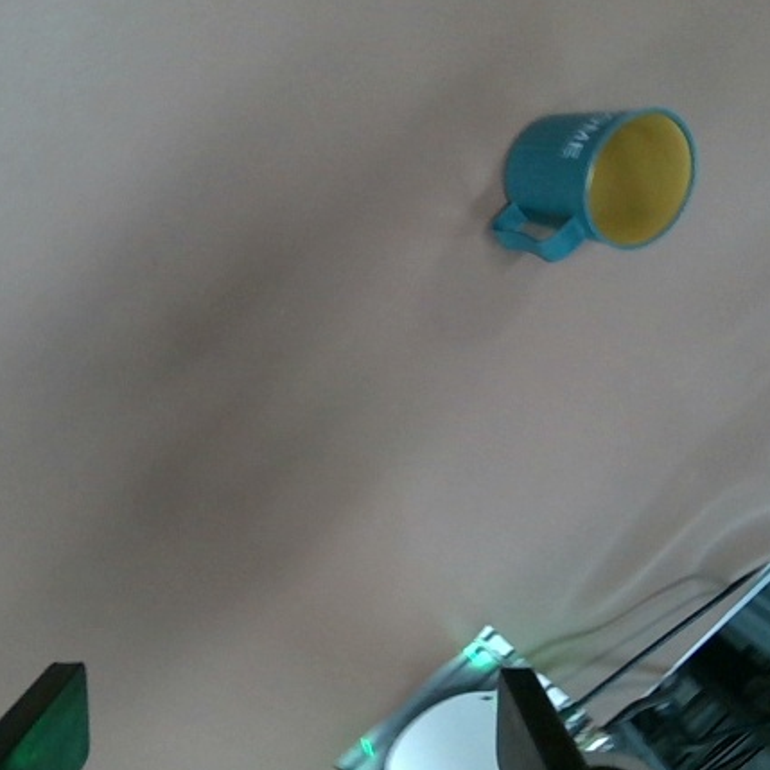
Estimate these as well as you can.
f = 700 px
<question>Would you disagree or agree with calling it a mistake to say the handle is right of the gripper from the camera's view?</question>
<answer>disagree</answer>
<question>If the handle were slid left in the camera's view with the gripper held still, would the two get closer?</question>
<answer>yes</answer>
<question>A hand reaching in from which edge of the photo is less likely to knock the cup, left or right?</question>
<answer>left</answer>
